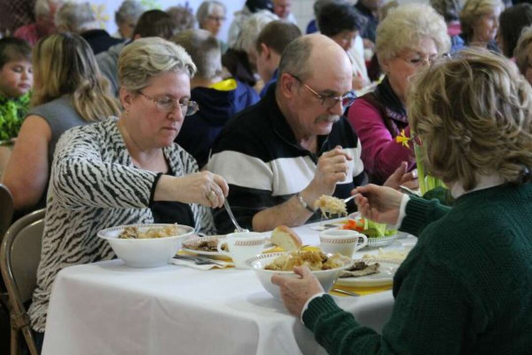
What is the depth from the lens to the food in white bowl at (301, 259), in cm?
335.9
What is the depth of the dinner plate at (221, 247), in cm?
418.2
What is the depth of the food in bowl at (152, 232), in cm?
395.3
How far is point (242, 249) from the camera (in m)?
3.81
